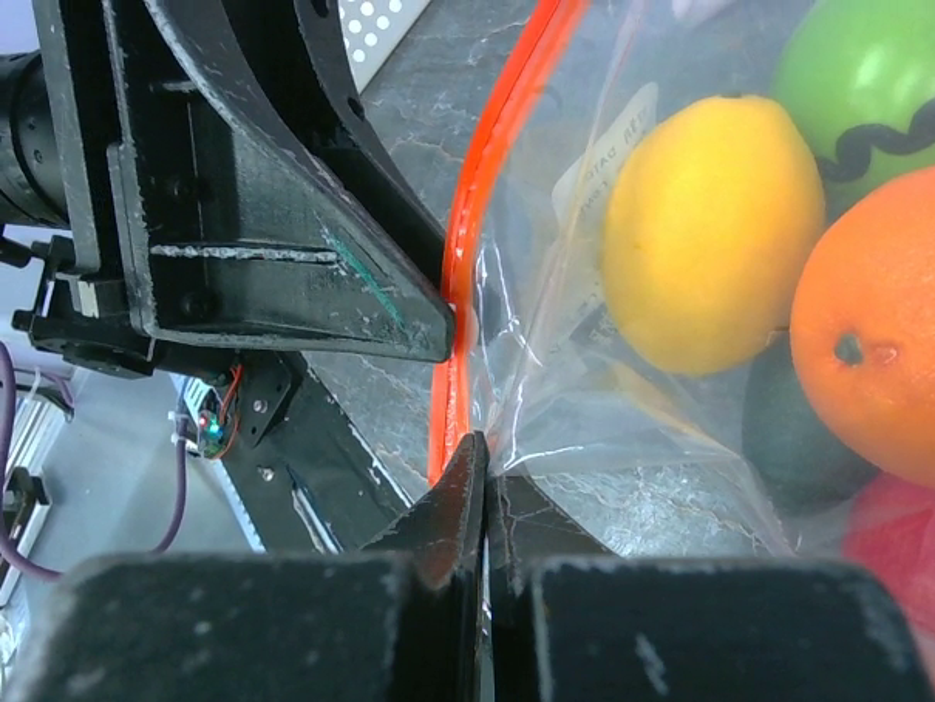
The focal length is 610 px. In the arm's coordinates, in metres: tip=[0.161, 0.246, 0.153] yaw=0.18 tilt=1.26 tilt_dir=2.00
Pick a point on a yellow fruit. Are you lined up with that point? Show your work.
Yellow fruit: pixel (716, 207)
Going straight down, the gripper lands at: (688, 487)
Error right in the image ≈ 0.051 m
Error up in the image ≈ 0.066 m
Image right, in the arm's axes = (cos(yaw), sin(yaw)) = (cos(0.18), sin(0.18)) = (0.984, 0.179)
Image up, in the arm's axes = (-sin(yaw), cos(yaw)) = (-0.179, 0.984)
Move = error right × image right + error up × image up = 0.051 × (0.984, 0.179) + 0.066 × (-0.179, 0.984) = (0.038, 0.074) m
Goal = tip + move = (0.161, 0.246) + (0.038, 0.074) = (0.199, 0.320) m
Distance to move = √(0.038² + 0.074²) = 0.083 m
Lined up (within 0.02 m)? 0.083 ≥ 0.02, so no
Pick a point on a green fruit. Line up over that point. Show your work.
Green fruit: pixel (881, 84)
Going straight down, the gripper lands at: (688, 487)
Error right in the image ≈ 0.094 m
Error up in the image ≈ 0.098 m
Image right, in the arm's axes = (cos(yaw), sin(yaw)) = (cos(0.18), sin(0.18)) = (0.984, 0.179)
Image up, in the arm's axes = (-sin(yaw), cos(yaw)) = (-0.179, 0.984)
Move = error right × image right + error up × image up = 0.094 × (0.984, 0.179) + 0.098 × (-0.179, 0.984) = (0.075, 0.113) m
Goal = tip + move = (0.161, 0.246) + (0.075, 0.113) = (0.236, 0.359) m
Distance to move = √(0.075² + 0.113²) = 0.136 m
Lined up before moving (within 0.02 m)? 0.136 ≥ 0.02, so no
